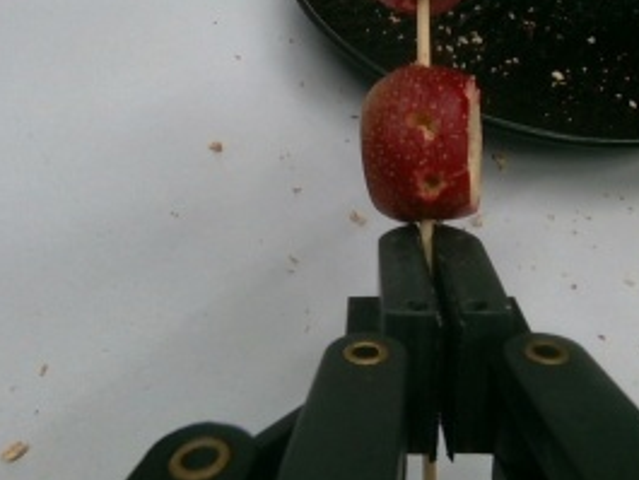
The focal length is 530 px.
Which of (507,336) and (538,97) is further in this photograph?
(538,97)

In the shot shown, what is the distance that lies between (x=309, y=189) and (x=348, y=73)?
0.197 feet

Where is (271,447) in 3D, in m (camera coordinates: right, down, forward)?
(-0.006, 0.026, 0.066)

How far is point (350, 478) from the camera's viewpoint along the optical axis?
5.1 centimetres

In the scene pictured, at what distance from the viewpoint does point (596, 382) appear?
0.201ft

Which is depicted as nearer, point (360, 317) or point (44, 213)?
point (360, 317)

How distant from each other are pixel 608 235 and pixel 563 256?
0.020 meters

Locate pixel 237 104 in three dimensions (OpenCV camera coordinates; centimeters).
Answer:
(-2.9, -4.9, 19.2)

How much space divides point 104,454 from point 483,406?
0.304 feet

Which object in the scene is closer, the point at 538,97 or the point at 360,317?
the point at 360,317

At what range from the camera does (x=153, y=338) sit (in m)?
0.142

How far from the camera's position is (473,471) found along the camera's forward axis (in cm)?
11.5

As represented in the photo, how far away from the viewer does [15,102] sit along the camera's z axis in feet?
0.622

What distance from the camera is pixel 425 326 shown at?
77mm

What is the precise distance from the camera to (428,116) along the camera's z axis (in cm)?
8.5

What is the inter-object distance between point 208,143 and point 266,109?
0.025 metres

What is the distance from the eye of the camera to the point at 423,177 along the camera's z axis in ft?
0.290
